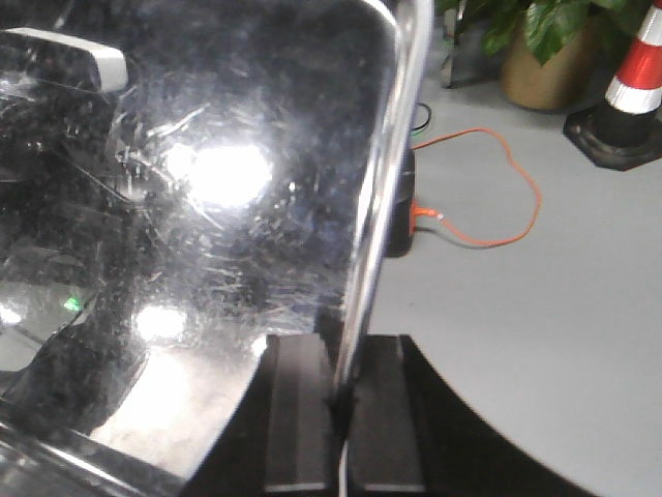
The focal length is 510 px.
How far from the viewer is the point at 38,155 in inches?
9.98

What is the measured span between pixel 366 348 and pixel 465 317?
4.128 ft

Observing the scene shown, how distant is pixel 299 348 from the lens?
11.4 cm

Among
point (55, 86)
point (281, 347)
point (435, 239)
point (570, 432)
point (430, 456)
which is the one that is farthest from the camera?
point (435, 239)

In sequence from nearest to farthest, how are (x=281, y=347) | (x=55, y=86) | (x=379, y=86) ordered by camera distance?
(x=281, y=347), (x=379, y=86), (x=55, y=86)

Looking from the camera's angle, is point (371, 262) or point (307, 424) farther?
point (371, 262)

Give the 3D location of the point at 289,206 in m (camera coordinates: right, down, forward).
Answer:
(-0.015, -0.009, 0.178)

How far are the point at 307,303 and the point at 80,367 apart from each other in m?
0.110

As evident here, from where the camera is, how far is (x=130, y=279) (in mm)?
207

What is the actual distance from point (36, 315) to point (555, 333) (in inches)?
49.17

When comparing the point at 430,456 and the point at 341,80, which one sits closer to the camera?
the point at 430,456

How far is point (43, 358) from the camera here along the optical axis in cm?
22.8

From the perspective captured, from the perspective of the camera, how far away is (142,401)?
0.653 ft

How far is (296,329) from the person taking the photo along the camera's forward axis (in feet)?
0.584

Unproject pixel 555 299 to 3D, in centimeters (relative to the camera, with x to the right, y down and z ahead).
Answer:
(58.0, 17.6, 132.6)

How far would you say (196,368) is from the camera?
191mm

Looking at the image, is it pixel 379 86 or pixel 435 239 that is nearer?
pixel 379 86

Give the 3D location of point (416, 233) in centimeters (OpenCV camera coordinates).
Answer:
(26.1, 0.5, 156.4)

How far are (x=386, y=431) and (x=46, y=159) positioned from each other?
0.231 meters

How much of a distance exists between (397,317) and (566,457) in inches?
20.12

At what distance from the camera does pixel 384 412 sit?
0.310 ft

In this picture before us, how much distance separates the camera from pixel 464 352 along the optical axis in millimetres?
1257

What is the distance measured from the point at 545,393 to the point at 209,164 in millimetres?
1151
